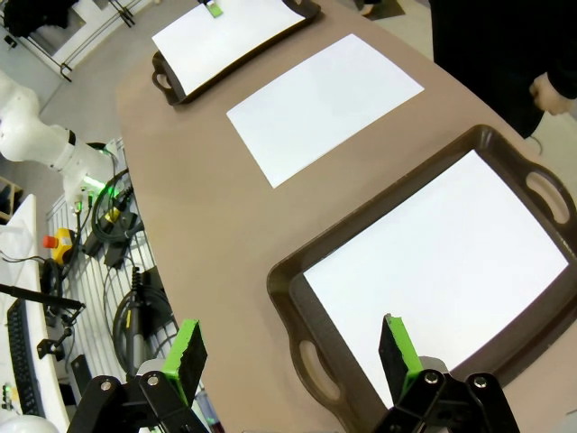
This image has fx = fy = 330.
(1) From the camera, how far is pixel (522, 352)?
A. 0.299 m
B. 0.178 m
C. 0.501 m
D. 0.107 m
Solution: A
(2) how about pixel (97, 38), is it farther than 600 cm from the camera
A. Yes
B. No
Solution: B
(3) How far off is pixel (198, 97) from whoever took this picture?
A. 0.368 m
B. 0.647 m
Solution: B
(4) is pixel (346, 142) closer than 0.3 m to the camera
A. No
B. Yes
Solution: A
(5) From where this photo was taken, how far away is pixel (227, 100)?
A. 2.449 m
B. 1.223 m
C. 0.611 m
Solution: C
